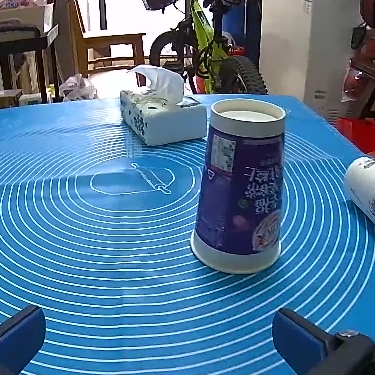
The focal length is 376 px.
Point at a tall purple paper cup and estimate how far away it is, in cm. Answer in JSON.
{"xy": [239, 185], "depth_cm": 25.9}
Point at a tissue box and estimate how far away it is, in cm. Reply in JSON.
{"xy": [162, 115], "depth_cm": 47.6}
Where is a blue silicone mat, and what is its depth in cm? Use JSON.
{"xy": [111, 245], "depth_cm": 32.6}
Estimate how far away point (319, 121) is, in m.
0.59
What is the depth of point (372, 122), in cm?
107.9
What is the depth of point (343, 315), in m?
0.25
